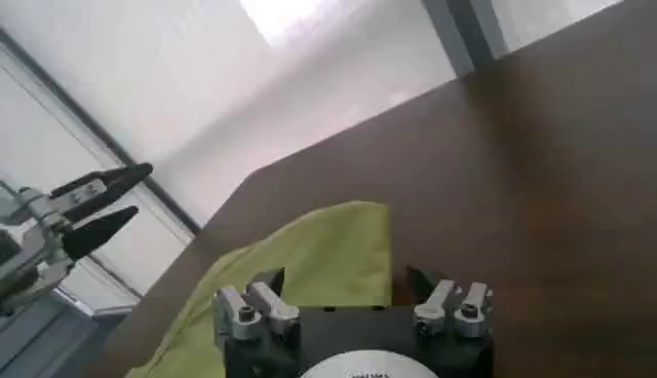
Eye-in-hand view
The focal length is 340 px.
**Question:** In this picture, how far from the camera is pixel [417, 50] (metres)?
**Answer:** Its depth is about 0.669 m.

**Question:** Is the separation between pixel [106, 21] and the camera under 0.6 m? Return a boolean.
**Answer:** False

